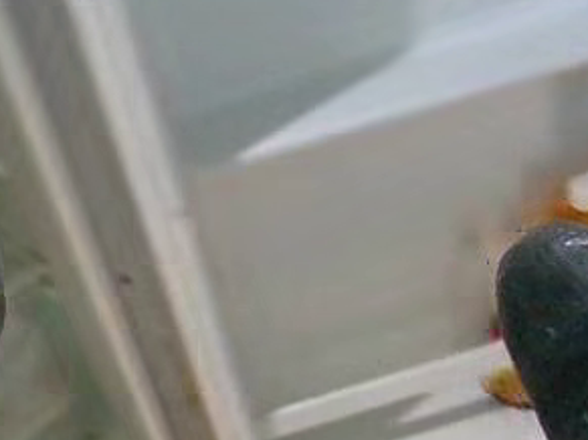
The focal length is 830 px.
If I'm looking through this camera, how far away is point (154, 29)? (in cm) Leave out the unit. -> 45.9
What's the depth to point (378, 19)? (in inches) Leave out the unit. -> 20.8
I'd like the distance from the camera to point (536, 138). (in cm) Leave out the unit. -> 60.5
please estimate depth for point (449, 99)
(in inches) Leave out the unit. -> 19.9
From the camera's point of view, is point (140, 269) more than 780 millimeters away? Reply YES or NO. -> NO.
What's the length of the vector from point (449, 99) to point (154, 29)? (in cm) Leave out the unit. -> 18.0
